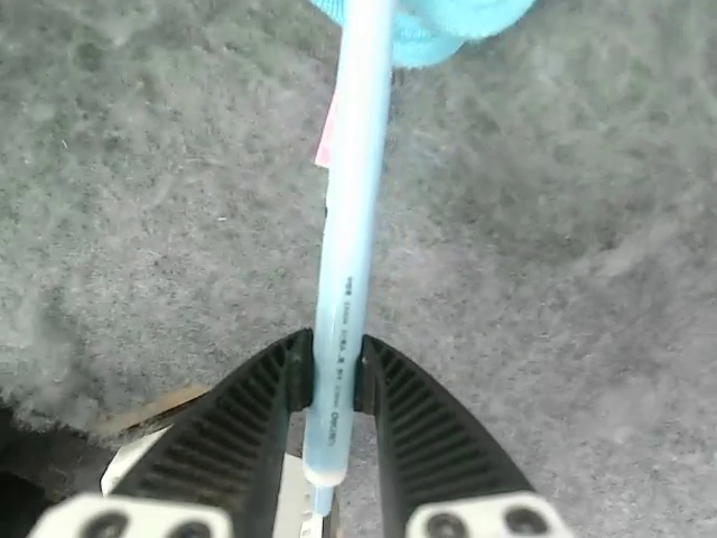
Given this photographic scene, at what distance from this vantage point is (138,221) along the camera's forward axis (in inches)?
7.87

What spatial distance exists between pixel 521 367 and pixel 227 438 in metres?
0.17

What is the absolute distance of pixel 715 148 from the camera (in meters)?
0.19

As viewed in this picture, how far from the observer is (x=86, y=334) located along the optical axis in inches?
8.56

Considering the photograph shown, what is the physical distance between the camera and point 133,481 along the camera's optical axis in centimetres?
8.1

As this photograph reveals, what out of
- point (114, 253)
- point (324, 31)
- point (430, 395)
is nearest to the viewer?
point (430, 395)

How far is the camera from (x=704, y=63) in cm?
18.3

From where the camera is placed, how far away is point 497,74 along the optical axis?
0.18m

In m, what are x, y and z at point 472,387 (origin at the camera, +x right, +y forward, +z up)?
(0.054, 0.229, -0.056)

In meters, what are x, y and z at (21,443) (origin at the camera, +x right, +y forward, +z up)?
(-0.154, 0.237, -0.084)

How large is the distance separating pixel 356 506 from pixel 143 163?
0.608ft

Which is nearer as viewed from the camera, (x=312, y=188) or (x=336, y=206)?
(x=336, y=206)

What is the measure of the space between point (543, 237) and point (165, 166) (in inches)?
5.92

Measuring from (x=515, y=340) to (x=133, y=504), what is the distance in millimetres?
180

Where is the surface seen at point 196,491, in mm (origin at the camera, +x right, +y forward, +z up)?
(-25, 81, -36)

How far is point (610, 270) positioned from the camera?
0.21m

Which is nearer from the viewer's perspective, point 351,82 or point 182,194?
point 351,82

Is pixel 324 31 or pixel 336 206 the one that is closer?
pixel 336 206

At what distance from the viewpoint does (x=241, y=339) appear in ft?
0.72

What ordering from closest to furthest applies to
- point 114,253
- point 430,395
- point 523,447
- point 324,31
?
point 430,395 → point 324,31 → point 114,253 → point 523,447

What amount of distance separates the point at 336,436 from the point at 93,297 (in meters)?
0.13

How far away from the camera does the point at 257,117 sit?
0.614ft

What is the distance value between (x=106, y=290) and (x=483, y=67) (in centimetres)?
17.1
